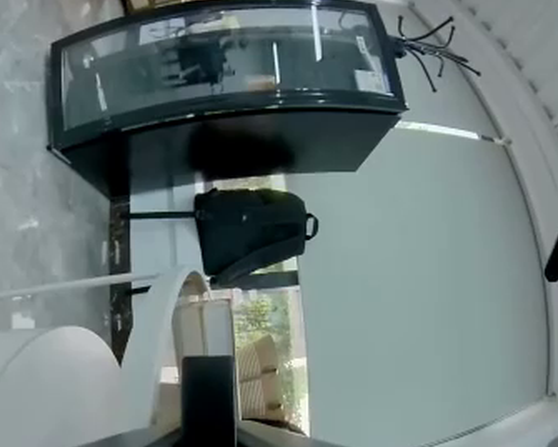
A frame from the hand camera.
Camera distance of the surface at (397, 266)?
1296 mm
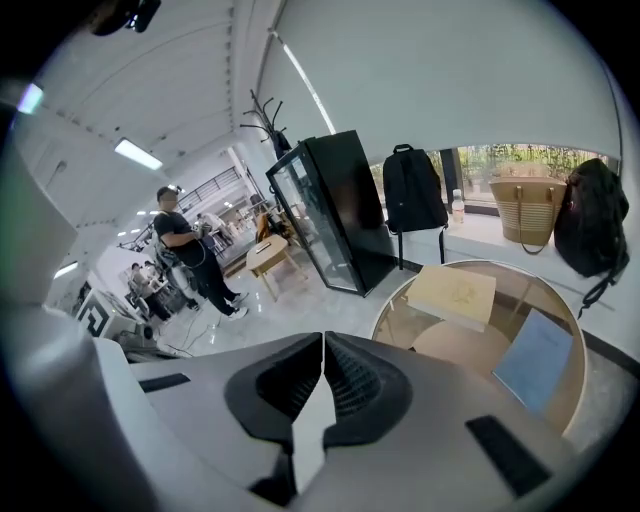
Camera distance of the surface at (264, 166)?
2904 mm
